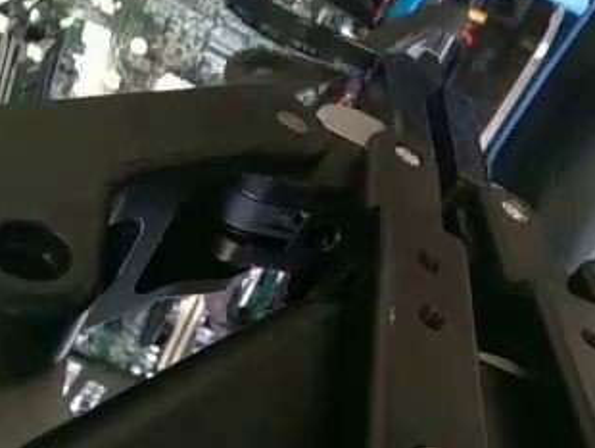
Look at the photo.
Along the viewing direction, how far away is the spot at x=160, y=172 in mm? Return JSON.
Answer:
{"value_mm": 97}
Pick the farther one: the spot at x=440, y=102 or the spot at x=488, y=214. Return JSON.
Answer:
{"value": "spot at x=440, y=102"}
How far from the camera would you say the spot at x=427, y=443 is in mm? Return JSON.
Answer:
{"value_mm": 70}
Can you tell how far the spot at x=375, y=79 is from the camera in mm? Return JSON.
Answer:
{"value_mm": 155}
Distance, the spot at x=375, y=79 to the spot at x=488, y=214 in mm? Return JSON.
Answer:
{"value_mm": 48}
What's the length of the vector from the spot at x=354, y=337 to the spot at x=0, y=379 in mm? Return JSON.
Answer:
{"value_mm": 35}
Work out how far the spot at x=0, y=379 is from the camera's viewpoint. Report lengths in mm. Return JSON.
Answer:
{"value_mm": 73}
